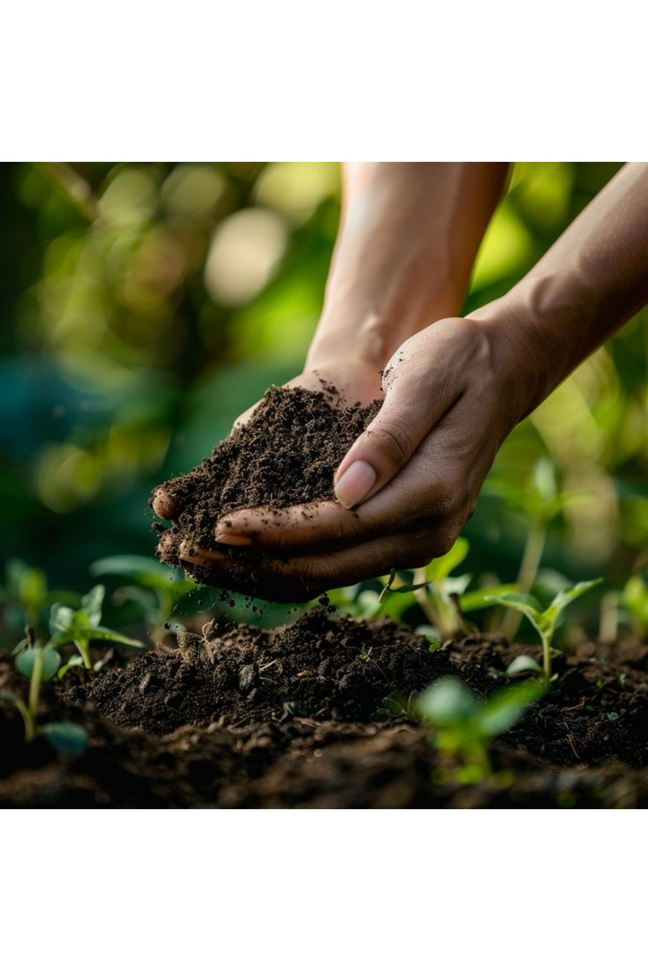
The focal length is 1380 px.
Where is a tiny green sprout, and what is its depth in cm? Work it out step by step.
Location: (473, 718)
Endpoints: (435, 731), (545, 691)
Size in the image = sqrt((545 - 435)^2 + (731 - 691)^2) = 117 px
True size: about 6.0 cm
Depth = focal length * true size / size in the image = 1380 * 6.0 / 117 = 70.8 cm
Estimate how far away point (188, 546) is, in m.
0.786
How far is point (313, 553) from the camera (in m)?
0.785
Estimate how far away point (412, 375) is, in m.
0.823
